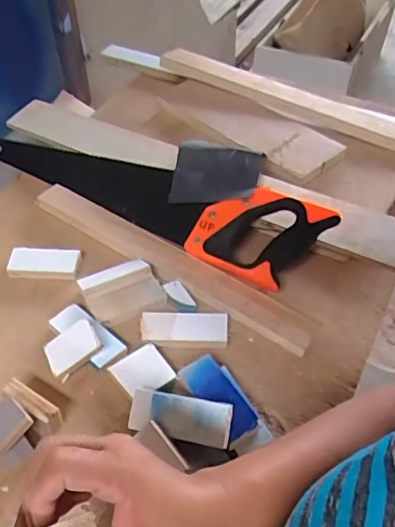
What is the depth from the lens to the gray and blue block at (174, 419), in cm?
48.2
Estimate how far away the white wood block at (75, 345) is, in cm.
54.8
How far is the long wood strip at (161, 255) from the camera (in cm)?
64.3
